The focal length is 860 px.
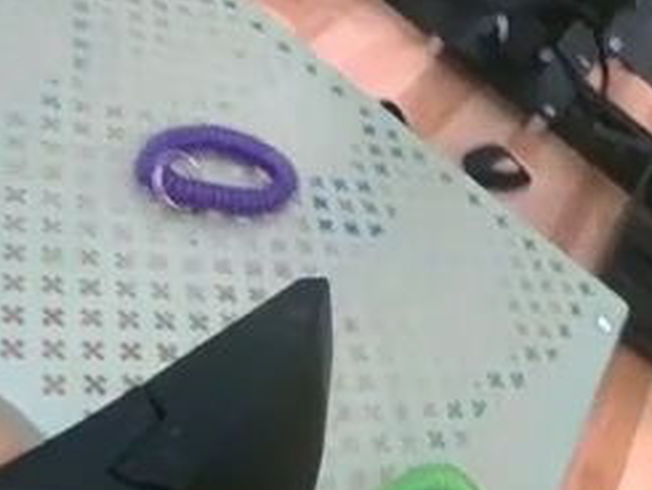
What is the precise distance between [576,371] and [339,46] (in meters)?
0.378

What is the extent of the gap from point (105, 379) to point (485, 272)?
16.5 cm

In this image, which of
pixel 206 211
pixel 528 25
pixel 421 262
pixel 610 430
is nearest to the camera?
pixel 206 211

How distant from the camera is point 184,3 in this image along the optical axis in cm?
38.9

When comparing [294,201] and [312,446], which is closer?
[312,446]

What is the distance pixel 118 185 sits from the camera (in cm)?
31.4

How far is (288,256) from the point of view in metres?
0.326

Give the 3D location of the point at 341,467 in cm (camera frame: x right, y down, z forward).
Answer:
(0.6, 7.0, 28.3)

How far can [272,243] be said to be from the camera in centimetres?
32.6

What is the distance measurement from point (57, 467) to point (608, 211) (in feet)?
2.151

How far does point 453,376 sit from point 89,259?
13.5cm

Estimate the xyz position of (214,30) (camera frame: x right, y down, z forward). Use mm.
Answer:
(-49, -96, 386)

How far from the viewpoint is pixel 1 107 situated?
1.029 feet

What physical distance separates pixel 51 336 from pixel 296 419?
0.198 m

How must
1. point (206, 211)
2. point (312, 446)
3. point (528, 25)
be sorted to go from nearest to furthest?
point (312, 446) < point (206, 211) < point (528, 25)

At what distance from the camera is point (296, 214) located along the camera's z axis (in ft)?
1.118

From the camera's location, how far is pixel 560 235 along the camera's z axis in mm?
628

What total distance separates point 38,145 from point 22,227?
3.6 centimetres

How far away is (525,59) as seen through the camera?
2.251 feet

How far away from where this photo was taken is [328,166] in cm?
36.3

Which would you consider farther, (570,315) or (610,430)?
(610,430)

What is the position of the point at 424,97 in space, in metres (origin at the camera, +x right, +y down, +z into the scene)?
(0.077, -0.115, 0.661)

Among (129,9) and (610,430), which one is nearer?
(129,9)
